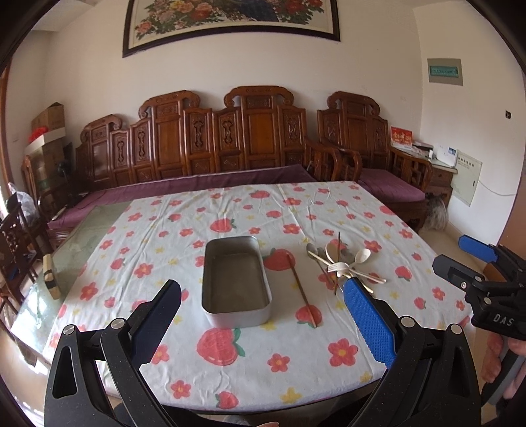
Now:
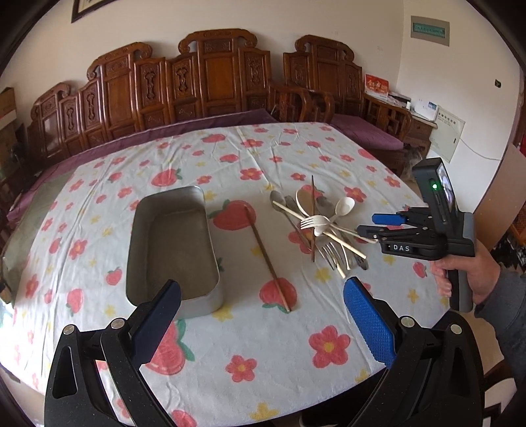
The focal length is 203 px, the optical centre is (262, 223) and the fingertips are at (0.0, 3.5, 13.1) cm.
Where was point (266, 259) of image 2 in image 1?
[301, 291]
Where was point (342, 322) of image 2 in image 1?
[353, 337]
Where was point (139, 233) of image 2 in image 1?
[207, 268]
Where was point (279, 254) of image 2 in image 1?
[311, 289]
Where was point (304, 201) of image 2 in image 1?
[331, 251]
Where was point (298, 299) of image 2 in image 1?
[322, 319]
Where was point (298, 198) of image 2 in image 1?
[327, 249]
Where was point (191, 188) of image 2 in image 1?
[248, 237]
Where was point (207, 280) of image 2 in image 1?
[258, 302]
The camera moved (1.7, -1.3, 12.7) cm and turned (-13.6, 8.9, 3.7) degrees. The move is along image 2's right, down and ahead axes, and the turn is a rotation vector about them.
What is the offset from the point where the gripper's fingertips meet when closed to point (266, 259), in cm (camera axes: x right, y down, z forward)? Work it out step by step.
Match in image 1: (301, 291)
Lens distortion: too large to triangulate
Depth ~ 29.7 cm
Right of the camera = (x - centre x) * depth / focal length = (266 - 262) * 29.7 / 203 = 0.6 cm
Down from the camera = (y - centre y) * depth / focal length = (259 - 223) * 29.7 / 203 = 5.3 cm
Offset = (right, down, depth) - fingertips = (0.6, 5.3, 29.7) - (0.0, 3.5, 13.1) = (0.6, 1.8, 16.6) cm
Between the fingers? no
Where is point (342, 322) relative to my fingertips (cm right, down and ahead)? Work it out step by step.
Match in image 1: (353, 337)
Lens distortion: too large to triangulate
Depth ~ 22.9 cm
Right of the camera ~ 10.5 cm
Down from the camera ~ 13.0 cm
Offset = (right, down, depth) - fingertips = (10.5, 13.0, 22.9) - (0.0, 3.5, 13.1) = (10.5, 9.5, 9.8) cm
Between the fingers? no
